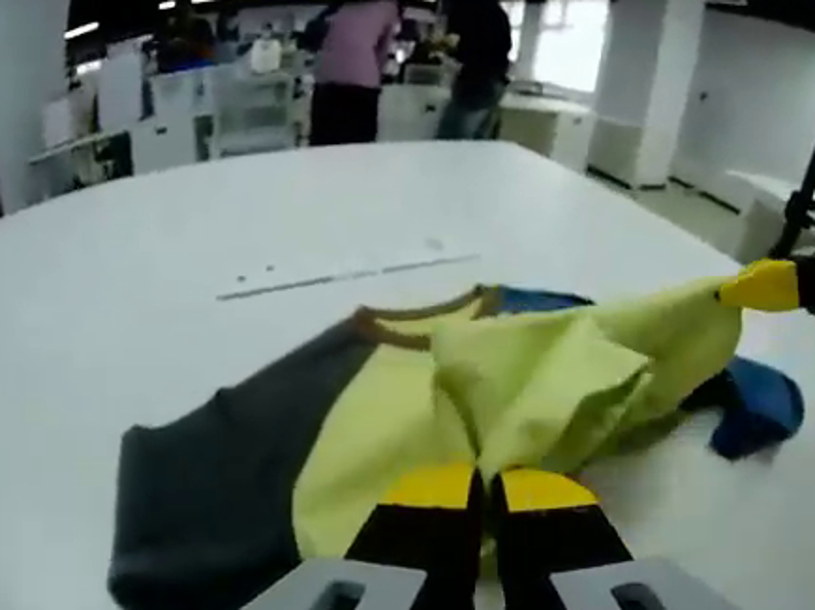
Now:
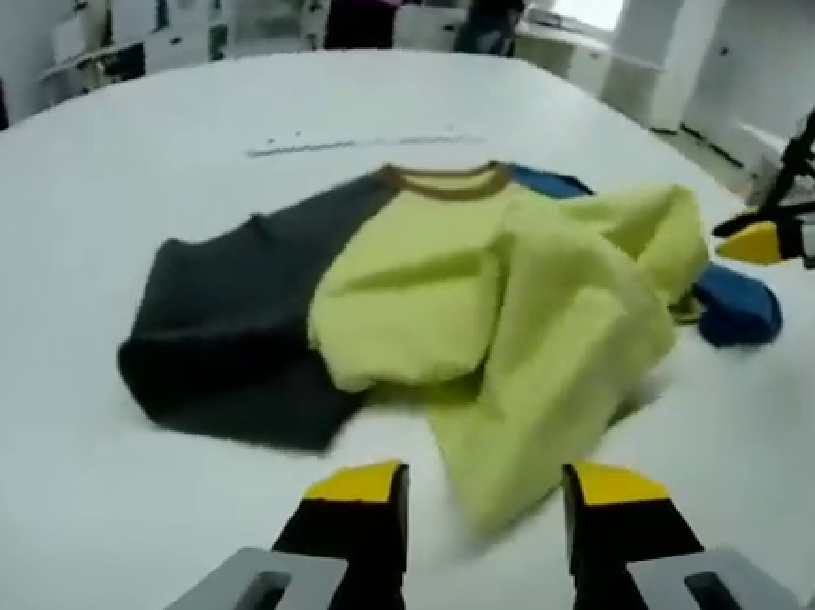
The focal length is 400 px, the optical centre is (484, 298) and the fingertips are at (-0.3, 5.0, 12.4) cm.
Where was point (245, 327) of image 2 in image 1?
[227, 540]
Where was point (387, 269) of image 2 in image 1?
[370, 451]
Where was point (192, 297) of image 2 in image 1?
[167, 502]
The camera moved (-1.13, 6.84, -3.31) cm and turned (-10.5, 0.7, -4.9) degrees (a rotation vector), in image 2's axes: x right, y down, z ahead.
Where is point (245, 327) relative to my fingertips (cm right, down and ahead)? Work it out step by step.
In image 1: (227, 540)
Lens distortion: too large to triangulate
Depth ≈ 18.7 cm
Right of the camera ≈ -12.9 cm
Down from the camera ≈ 1.6 cm
From the fingertips = (right, down, depth) - fingertips = (-12.9, 1.6, 18.7) - (-0.3, 5.0, 12.4) = (-12.6, -3.4, 6.3) cm
Between the fingers? no
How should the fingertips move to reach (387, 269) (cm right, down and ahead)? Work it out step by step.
In image 1: (370, 451)
Lens distortion: too large to triangulate
Depth ≈ 26.4 cm
Right of the camera = (x - centre x) × depth / focal length = (387 - 484) × 26.4 / 400 = -6.4 cm
Down from the camera = (y - centre y) × depth / focal length = (269 - 298) × 26.4 / 400 = -1.9 cm
From the fingertips = (right, down, depth) - fingertips = (-6.4, -1.9, 26.4) - (-0.3, 5.0, 12.4) = (-6.1, -6.9, 14.0) cm
Between the fingers? no
